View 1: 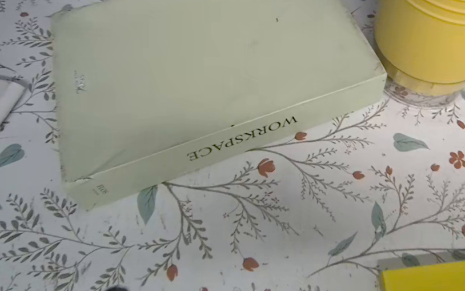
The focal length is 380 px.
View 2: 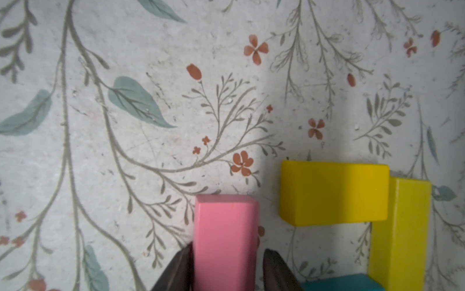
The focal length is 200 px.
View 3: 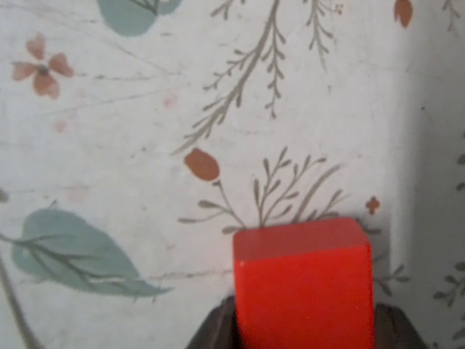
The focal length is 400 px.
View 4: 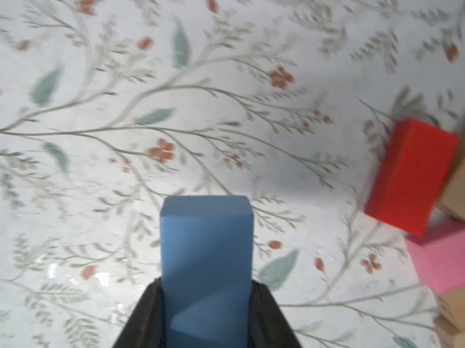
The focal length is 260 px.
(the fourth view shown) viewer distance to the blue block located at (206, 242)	8.3 cm
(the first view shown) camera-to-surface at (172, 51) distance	35.9 cm
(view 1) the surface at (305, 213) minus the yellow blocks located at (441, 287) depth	5.3 cm
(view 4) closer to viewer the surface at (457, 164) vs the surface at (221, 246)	the surface at (221, 246)
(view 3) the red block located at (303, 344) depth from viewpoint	9.0 cm
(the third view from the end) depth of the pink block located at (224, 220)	8.3 cm
